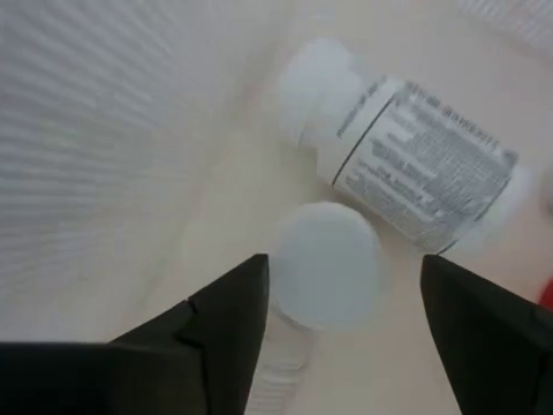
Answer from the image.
### Let me know the depth of the surface at 256,105.
0.181 m.

### Let me know the depth of the surface at 413,201.
0.123 m.

### Let me know the depth of the surface at 311,235.
0.114 m.

### Let me know the depth of the surface at 446,210.
0.120 m.

